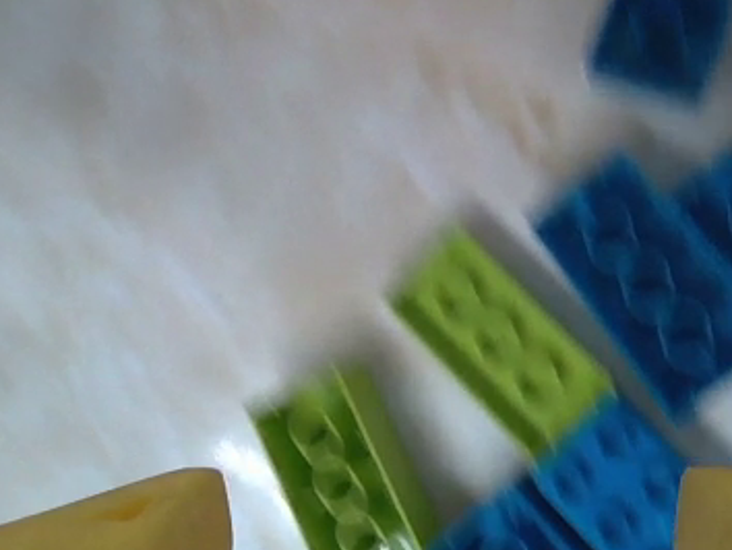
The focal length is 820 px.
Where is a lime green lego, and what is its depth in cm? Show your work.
Position in the image: (536, 379)
Endpoints: (426, 266), (576, 422)
Apparent size = sqrt((576 - 426)^2 + (422 - 266)^2) = 216 px
True size: about 6.1 cm
Depth = focal length * true size / apparent size = 820 * 6.1 / 216 = 23.2 cm
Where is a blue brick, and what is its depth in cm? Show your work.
Position in the image: (668, 300)
Endpoints: (579, 185), (724, 373)
Apparent size = sqrt((724 - 579)^2 + (373 - 185)^2) = 237 px
True size: about 6.1 cm
Depth = focal length * true size / apparent size = 820 * 6.1 / 237 = 21.1 cm
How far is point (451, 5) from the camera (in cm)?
25.2
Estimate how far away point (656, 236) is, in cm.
21.2
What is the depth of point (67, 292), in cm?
28.1
